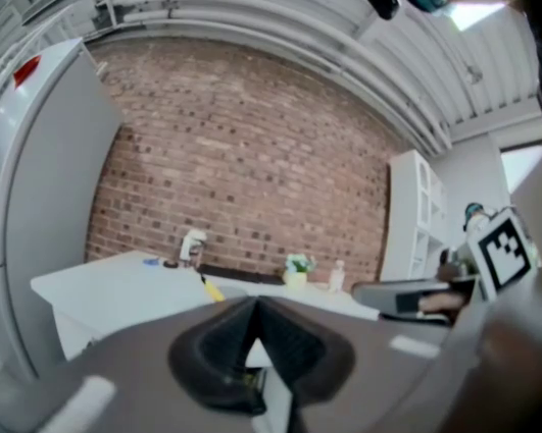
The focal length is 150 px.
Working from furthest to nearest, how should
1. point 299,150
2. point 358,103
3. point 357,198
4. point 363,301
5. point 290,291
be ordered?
point 358,103
point 357,198
point 299,150
point 290,291
point 363,301

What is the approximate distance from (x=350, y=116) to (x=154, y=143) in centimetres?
153.5

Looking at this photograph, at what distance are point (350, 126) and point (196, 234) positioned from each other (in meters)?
1.436

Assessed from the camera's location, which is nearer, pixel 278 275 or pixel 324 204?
pixel 278 275

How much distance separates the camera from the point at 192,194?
745 millimetres

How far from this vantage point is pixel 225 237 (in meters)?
0.790

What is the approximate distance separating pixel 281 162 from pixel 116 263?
0.975 meters

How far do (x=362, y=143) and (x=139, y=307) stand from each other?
170.1 cm

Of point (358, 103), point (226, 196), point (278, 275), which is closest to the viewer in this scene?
point (226, 196)

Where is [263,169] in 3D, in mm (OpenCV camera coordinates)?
(-39, -277, 882)

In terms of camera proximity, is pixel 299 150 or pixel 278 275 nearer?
pixel 278 275

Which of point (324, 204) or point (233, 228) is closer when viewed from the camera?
point (233, 228)

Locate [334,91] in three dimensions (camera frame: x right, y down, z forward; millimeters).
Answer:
(604, -1146, 1151)

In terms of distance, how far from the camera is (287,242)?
2.971 feet

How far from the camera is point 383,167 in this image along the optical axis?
1.272 m

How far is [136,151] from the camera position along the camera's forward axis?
64.3 cm

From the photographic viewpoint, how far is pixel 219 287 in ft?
1.160

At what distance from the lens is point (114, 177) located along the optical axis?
1.955 ft

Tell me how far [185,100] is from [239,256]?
3.359ft

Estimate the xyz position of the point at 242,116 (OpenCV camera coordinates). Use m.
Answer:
(-0.167, -0.631, 0.857)

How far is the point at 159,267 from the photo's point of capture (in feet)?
1.744

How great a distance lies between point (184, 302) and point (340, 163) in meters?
1.229

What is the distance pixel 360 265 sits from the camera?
3.629ft
